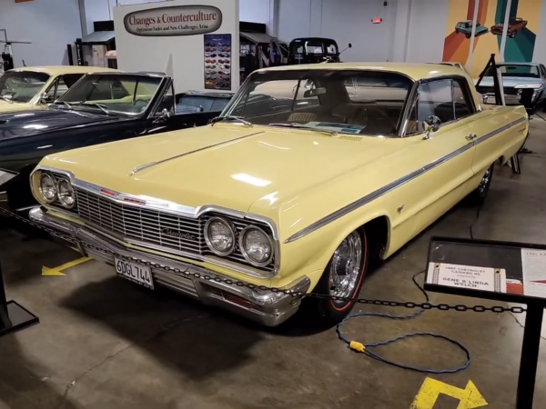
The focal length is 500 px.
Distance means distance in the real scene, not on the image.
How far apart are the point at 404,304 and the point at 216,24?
7.50 metres

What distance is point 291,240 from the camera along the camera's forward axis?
7.25ft

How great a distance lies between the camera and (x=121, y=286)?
357 cm

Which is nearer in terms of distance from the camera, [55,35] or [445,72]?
[445,72]

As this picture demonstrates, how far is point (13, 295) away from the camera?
3.40 metres

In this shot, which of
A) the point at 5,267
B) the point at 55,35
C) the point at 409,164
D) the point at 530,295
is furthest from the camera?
the point at 55,35

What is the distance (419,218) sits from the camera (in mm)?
3507

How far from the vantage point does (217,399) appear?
241cm

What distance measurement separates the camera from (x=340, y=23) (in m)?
19.8

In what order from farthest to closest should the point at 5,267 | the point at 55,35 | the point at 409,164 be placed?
1. the point at 55,35
2. the point at 5,267
3. the point at 409,164

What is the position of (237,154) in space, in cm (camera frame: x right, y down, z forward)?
(-22, -31, 306)

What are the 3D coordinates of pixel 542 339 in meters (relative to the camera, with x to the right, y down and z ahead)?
(1.60, 0.81, 3.09)

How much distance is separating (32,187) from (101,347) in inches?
46.0

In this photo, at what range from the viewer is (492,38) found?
16339 mm

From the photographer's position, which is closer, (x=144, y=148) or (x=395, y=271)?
(x=144, y=148)

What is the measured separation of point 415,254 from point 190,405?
2.54 metres

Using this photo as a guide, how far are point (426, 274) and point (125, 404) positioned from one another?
1.54m

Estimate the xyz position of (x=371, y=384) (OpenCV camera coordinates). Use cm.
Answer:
(50, 92, 257)

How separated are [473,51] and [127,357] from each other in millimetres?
16844

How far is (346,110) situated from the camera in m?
3.82

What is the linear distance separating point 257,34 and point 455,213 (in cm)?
1690

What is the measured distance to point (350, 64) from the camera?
402 cm
